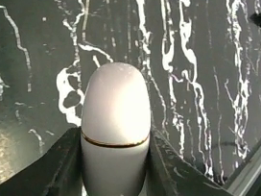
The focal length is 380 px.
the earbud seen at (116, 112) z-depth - 116 mm
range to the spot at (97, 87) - 122 mm
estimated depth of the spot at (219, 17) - 438 mm
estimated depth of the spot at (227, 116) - 472 mm
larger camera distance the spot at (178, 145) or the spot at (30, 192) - the spot at (178, 145)
